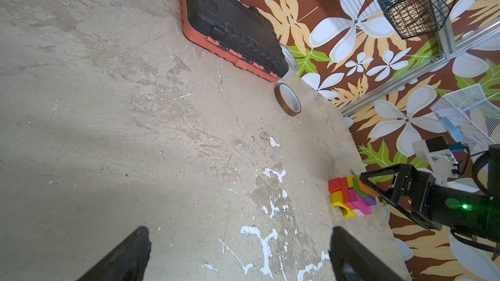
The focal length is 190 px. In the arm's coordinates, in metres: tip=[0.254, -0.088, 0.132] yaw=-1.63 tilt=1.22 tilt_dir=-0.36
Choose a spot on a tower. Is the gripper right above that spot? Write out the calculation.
Tower: at (351, 196)
Going straight down, the gripper lands at: (153, 260)
Offset right in the image ~ 0.376 m
Offset up in the image ~ 0.120 m
Image right, in the arm's axes = (cos(yaw), sin(yaw)) = (cos(-1.63), sin(-1.63)) = (-0.059, -0.998)
Image up, in the arm's axes = (-sin(yaw), cos(yaw)) = (0.998, -0.059)
Move = offset right * image right + offset up * image up = 0.376 * (-0.059, -0.998) + 0.120 * (0.998, -0.059) = (0.098, -0.382) m
New position = tip + move = (0.254, -0.088) + (0.098, -0.382) = (0.352, -0.470) m
Length of the move = sqrt(0.098**2 + (-0.382)**2) = 0.394 m
Lined up (within 0.02 m)? 0.394 >= 0.02, so no
